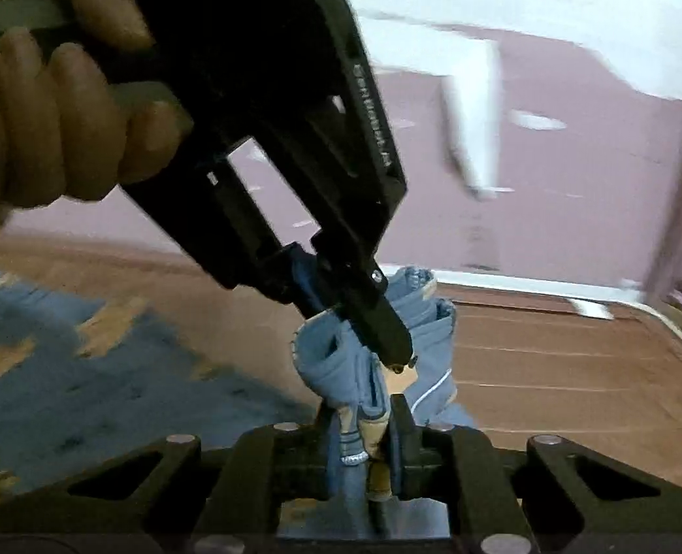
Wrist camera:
[request] Pixel (244, 521) vs the pink wall near (554, 133): is the first one farther from the camera?
[reply] no
[request] Is it the case that pixel (215, 411) lies farther from the camera than pixel (66, 539)?
[reply] yes
[request] Which sits in front relative to the camera, pixel (496, 477) or pixel (499, 189)?
[reply] pixel (496, 477)
